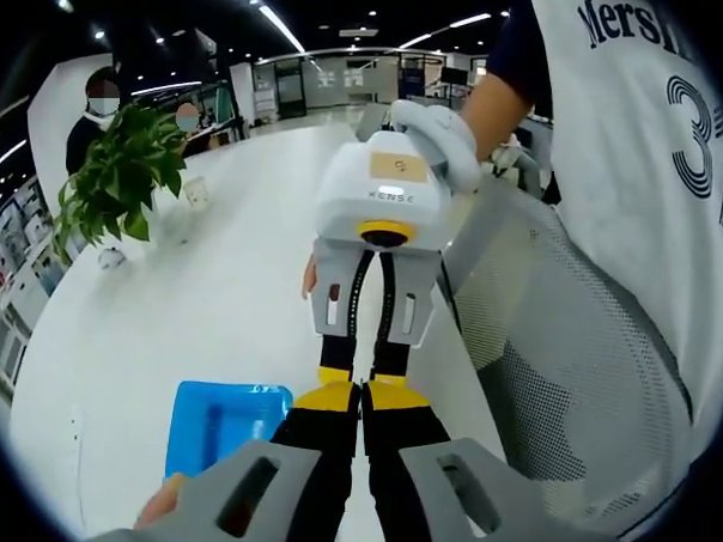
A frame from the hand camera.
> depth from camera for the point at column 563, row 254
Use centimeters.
Maybe 20.5 cm.
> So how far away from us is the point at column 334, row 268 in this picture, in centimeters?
Roughly 16.4 cm from the viewpoint.
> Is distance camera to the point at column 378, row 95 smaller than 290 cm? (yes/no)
no
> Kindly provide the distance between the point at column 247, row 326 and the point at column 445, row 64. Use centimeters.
My estimate is 651.7 cm.
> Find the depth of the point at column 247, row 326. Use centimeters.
30.3 cm, roughly.
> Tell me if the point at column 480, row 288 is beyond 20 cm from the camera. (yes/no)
yes
